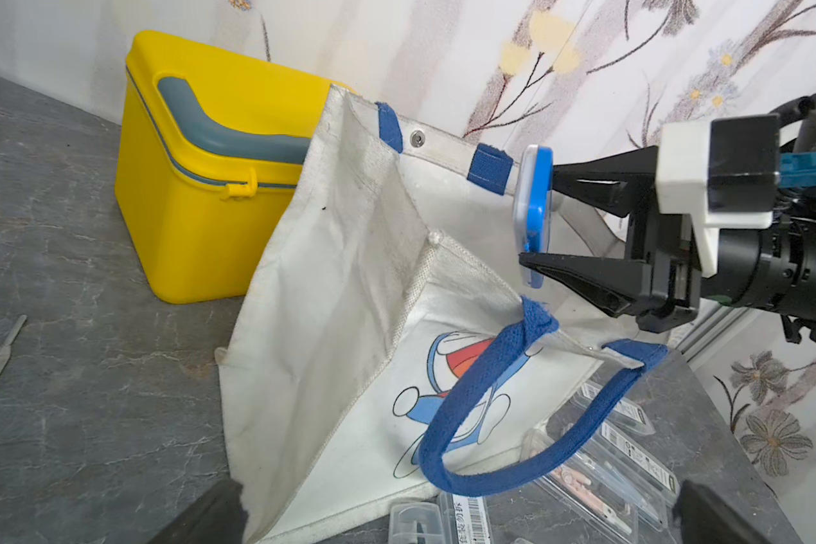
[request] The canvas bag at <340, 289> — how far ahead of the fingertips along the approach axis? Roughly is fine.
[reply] Roughly 14 cm.
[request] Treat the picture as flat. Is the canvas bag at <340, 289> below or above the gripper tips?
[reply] Above.
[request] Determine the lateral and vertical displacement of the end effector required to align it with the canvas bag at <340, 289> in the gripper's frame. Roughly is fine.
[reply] 6 cm to the left, 3 cm down.
